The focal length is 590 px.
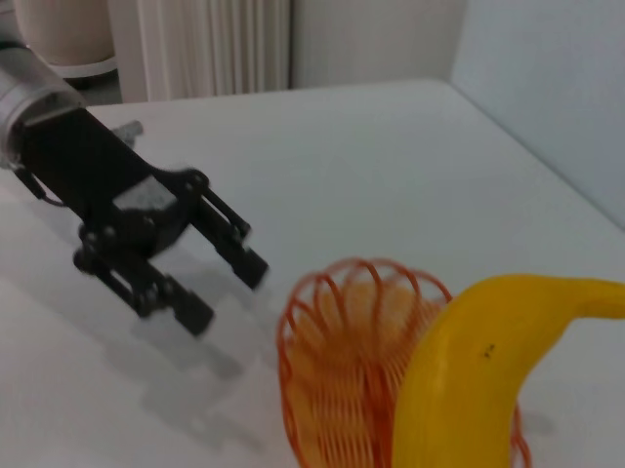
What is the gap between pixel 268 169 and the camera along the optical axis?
544mm

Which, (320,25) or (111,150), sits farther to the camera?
(320,25)

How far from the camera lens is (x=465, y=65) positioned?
693mm

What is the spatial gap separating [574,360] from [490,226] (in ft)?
0.47

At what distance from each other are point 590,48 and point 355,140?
0.22 metres

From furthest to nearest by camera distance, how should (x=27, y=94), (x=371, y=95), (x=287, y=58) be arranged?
(x=287, y=58), (x=371, y=95), (x=27, y=94)

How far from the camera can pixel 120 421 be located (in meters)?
0.33

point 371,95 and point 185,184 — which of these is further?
point 371,95

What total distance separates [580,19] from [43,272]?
1.586 feet

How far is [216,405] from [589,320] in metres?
0.26

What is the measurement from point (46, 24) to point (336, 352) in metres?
1.86

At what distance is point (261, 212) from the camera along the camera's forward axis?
1.613 ft

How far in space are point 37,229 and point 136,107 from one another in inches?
8.30

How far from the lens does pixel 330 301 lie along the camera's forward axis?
37.5cm

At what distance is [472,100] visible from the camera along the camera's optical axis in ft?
2.26

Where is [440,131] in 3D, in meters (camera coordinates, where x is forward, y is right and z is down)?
(0.626, 0.129, -0.110)

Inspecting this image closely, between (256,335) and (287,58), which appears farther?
(287,58)

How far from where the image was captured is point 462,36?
0.69 m

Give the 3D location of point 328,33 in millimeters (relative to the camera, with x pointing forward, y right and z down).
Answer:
(1278, 21, -435)

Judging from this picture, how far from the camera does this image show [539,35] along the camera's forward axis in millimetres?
572

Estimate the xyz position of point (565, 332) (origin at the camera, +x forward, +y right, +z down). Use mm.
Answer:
(408, 169, 67)

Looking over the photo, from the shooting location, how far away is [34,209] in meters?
0.47

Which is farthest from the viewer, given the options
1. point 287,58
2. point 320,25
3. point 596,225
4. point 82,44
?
point 82,44
